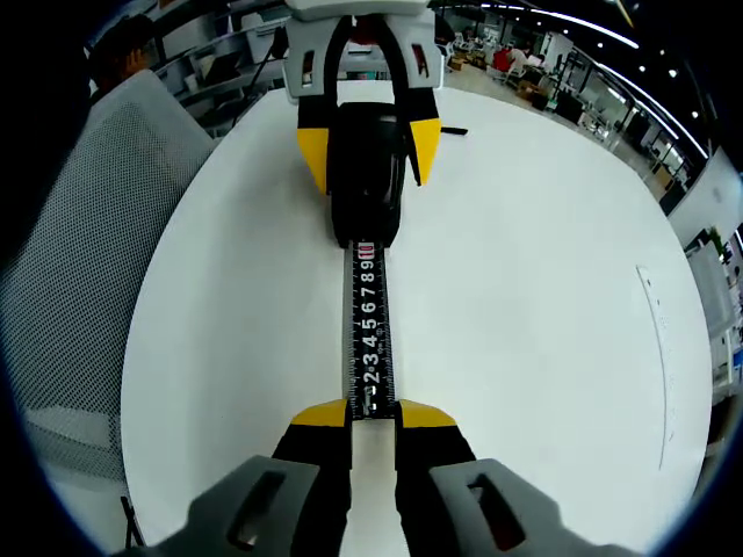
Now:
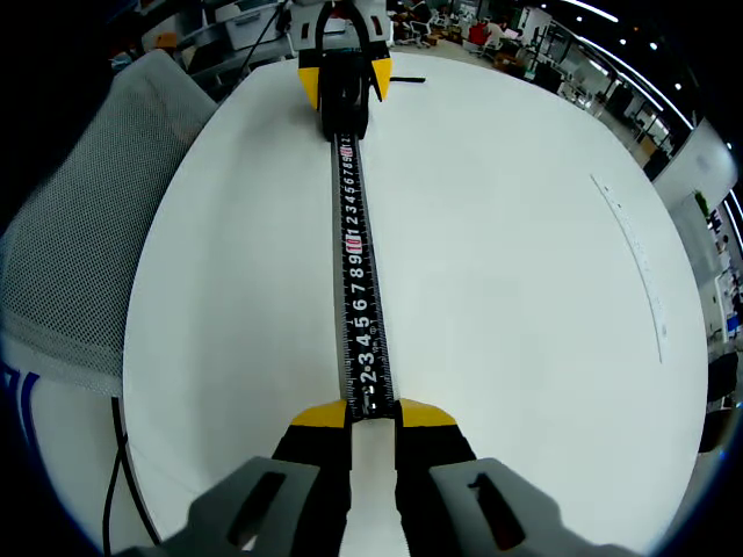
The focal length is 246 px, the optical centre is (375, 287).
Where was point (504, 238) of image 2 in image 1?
[544, 409]
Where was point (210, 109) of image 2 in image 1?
[207, 147]
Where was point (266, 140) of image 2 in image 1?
[258, 228]
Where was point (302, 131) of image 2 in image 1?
[306, 219]
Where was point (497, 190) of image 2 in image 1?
[549, 335]
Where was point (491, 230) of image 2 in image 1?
[533, 402]
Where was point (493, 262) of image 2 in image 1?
[525, 445]
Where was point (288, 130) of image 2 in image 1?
[288, 213]
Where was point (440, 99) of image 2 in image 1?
[486, 165]
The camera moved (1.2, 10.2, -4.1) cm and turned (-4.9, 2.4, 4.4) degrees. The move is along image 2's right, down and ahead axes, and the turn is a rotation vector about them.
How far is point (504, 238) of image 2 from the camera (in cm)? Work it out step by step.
Same point in image 1: (544, 409)
Lens distortion: too large to triangulate
Depth by eye: about 17.3 cm
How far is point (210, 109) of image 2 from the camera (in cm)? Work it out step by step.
Same point in image 1: (207, 147)
Lens distortion: too large to triangulate
Depth by eye: about 25.5 cm
